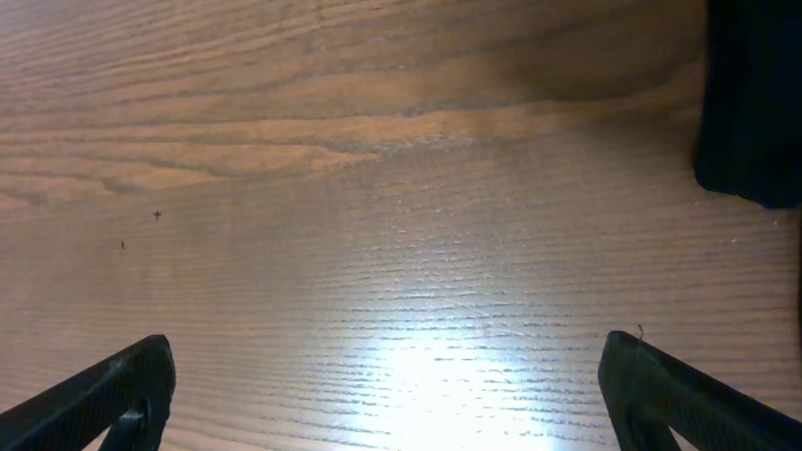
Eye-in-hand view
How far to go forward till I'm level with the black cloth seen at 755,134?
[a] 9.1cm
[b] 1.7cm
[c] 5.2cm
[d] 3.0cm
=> a
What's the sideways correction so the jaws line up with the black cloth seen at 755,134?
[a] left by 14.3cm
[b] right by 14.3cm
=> b
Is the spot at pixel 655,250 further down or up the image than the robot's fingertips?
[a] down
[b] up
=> b
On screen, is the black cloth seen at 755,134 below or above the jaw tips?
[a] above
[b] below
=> a
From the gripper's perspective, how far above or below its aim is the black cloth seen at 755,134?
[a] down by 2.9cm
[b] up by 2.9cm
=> b
